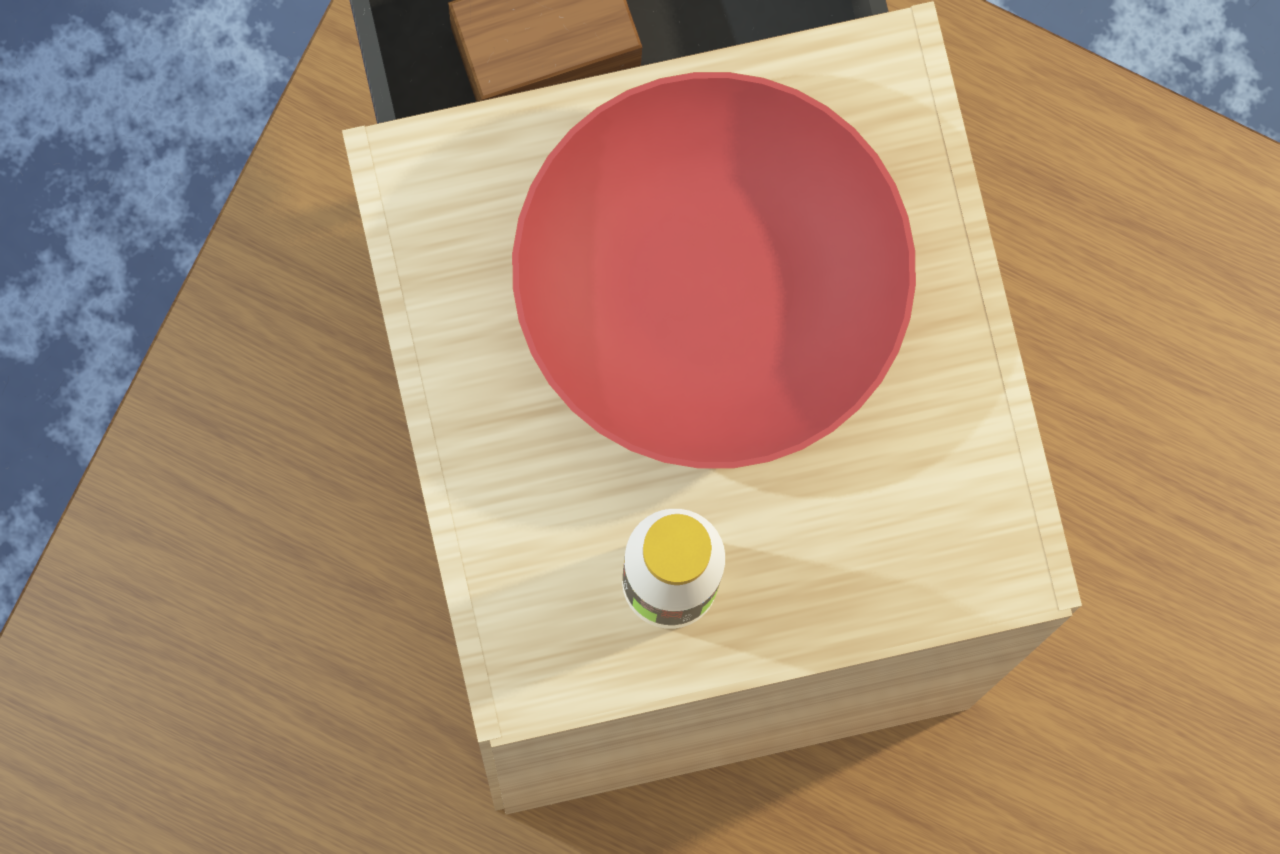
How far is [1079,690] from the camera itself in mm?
2455

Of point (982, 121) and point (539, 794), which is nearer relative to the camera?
point (539, 794)

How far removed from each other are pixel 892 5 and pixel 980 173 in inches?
4.51

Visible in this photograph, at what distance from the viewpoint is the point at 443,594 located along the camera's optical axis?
96.72 inches

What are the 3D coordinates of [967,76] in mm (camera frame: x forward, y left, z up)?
(2510, -195, 209)

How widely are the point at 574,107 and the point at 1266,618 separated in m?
0.673

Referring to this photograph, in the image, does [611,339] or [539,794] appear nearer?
[611,339]

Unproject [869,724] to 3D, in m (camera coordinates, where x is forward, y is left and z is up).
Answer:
(2.386, -0.130, -0.169)

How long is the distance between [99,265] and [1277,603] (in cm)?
102.6

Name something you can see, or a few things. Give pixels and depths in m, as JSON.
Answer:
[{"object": "bowl", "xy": [713, 270], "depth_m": 1.974}]

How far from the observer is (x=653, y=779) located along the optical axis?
95.64 inches

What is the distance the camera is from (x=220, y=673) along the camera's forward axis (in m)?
2.447

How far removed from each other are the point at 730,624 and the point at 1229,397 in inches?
24.49

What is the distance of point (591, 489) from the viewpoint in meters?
1.961

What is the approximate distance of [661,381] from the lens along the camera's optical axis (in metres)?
1.964

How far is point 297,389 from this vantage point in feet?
8.115

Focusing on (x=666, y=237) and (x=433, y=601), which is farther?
(x=433, y=601)

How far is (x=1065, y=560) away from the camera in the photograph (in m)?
1.959
